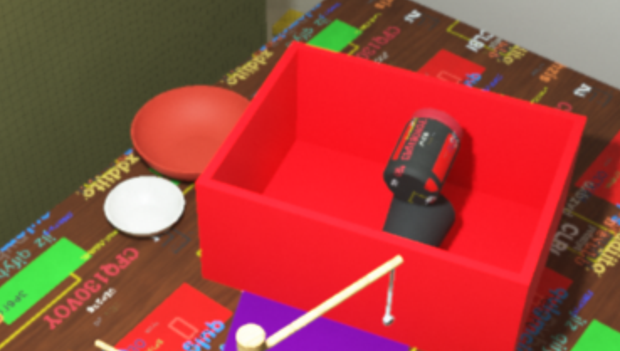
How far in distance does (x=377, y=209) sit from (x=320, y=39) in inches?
15.33

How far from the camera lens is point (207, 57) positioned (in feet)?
6.78

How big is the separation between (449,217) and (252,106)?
288 mm

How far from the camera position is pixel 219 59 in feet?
6.89

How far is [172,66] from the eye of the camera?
1984 mm

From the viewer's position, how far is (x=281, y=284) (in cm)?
138.6

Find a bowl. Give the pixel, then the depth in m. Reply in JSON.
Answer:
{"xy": [185, 128], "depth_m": 1.634}

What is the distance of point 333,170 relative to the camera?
5.192 ft

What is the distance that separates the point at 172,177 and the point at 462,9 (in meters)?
0.60

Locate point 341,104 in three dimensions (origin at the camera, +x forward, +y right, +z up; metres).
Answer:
(1.549, 0.044, 0.098)

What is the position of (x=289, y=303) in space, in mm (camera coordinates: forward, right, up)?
(1404, -25, -160)

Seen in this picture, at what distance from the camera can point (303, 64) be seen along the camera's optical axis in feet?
5.01

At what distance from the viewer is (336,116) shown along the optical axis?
1.57 m

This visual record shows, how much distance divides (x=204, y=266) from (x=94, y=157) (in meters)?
0.56

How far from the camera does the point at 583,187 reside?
5.160ft
